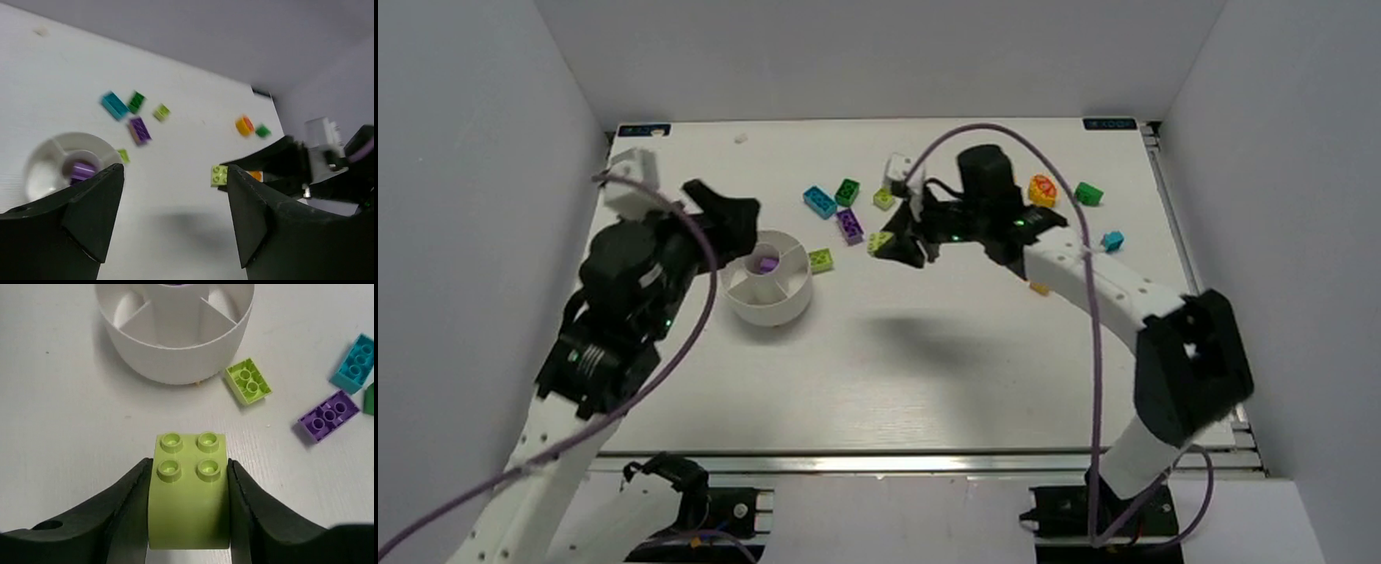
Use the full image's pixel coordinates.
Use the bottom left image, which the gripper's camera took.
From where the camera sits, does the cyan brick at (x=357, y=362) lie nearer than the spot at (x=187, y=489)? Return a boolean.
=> False
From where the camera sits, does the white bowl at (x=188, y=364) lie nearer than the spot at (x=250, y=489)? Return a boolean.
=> False
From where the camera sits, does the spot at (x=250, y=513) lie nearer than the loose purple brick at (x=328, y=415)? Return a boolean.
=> True
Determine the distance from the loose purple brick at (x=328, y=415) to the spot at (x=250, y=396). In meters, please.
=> 0.086
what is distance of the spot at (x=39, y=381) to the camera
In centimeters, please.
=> 37.0
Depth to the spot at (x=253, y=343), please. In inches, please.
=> 15.2
